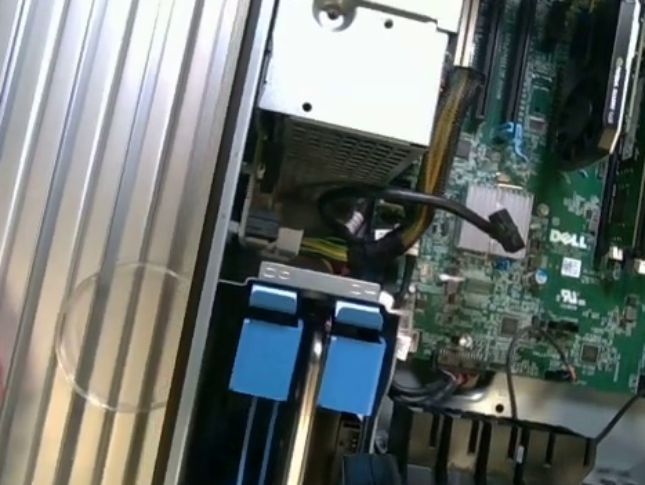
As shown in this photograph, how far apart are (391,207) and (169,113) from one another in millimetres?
158

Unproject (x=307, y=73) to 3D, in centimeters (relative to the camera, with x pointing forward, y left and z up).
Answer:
(19.4, 0.5, 5.9)

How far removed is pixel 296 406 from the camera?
7.98 inches

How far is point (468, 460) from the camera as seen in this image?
26.1cm

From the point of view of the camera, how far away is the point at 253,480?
215mm

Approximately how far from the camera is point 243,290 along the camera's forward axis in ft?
0.649

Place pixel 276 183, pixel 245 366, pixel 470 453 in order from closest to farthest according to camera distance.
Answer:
pixel 245 366 → pixel 276 183 → pixel 470 453

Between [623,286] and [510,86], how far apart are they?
0.504 feet

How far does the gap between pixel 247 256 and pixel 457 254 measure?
163 millimetres

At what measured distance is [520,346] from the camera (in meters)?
0.348

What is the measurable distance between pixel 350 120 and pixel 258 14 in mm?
48

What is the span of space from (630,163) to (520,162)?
2.66 inches

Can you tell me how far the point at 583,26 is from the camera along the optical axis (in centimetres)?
33.9

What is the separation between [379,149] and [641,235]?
237mm

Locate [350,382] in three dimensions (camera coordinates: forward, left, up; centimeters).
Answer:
(19.6, -1.0, -5.1)

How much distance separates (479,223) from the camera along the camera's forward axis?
0.877 ft

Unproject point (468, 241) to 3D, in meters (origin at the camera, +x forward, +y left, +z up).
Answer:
(0.343, -0.093, 0.001)

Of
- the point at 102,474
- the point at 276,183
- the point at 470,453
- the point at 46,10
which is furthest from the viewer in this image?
the point at 46,10

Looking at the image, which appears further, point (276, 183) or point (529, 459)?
point (529, 459)

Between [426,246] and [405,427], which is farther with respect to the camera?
[426,246]

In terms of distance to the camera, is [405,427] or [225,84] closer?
[405,427]

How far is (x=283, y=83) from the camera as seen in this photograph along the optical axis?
19.3cm

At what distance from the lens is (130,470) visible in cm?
33.6
